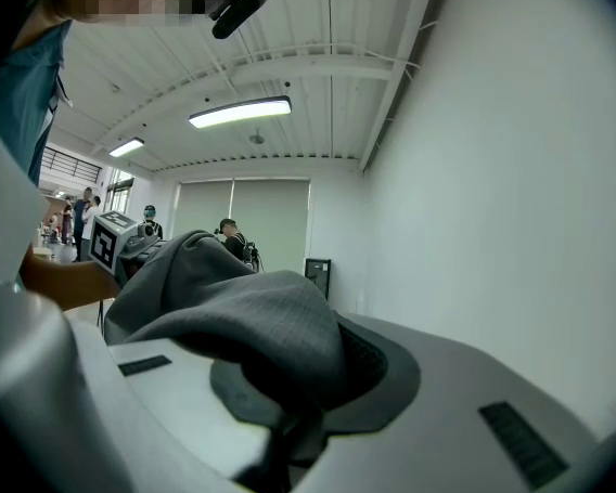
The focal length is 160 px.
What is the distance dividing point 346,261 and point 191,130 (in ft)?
11.200

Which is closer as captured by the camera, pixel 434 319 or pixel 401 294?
pixel 434 319

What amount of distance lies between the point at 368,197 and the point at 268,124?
2.029 meters

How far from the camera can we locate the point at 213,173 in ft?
10.738

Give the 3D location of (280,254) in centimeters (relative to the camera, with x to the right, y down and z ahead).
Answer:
(-53.3, 14.9, 314.5)

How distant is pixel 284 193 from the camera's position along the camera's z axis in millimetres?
3157

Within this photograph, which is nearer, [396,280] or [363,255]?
[396,280]

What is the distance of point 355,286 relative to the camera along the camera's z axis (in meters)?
2.741

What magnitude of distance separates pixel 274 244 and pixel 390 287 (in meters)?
2.245

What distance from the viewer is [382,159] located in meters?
1.898

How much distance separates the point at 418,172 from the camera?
3.380ft

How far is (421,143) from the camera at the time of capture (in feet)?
3.027

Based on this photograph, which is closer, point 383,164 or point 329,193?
point 383,164

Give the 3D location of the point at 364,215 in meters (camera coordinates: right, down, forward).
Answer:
(1.017, -0.558, 2.776)

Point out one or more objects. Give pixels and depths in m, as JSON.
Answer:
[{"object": "tube light", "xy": [241, 114], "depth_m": 1.301}]

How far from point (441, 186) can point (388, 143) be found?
4.073 feet

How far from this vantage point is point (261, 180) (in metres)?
3.238

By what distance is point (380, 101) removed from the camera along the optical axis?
1308 millimetres
